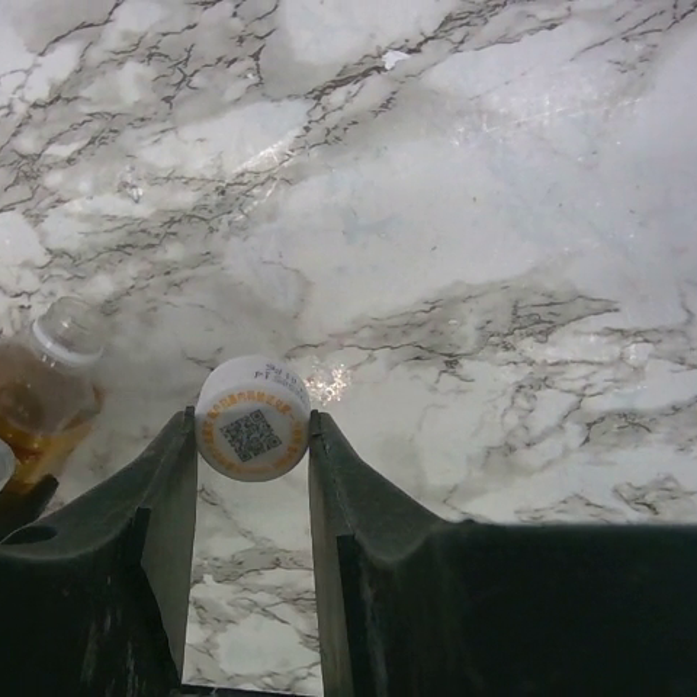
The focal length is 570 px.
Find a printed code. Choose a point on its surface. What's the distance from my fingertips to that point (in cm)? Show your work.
Where the fingertips would meet: at (259, 427), depth ≈ 14.9 cm
Printed code: at (250, 434), depth ≈ 14.3 cm
Forward = object depth - fingertip depth = 14.3 - 14.9 = -0.6 cm
Right of the fingertips ≈ -0.2 cm
Down from the fingertips ≈ 0.1 cm
Straight-line distance = √(forward² + right² + down²) = √((-0.6)² + (-0.2)² + 0.1²) = 0.6 cm
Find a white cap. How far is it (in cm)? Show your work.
Location: (253, 405)
Opposite edges: (252, 356), (252, 481)
Apparent size = 481 - 356 = 125 px
Real size ≈ 3.3 cm
Depth = focal length × real size / apparent size = 570 × 3.3 / 125 = 15.0 cm
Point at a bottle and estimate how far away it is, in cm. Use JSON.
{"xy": [23, 385], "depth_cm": 24.3}
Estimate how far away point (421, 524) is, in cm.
7.7
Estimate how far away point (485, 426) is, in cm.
24.9
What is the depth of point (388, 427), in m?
0.259
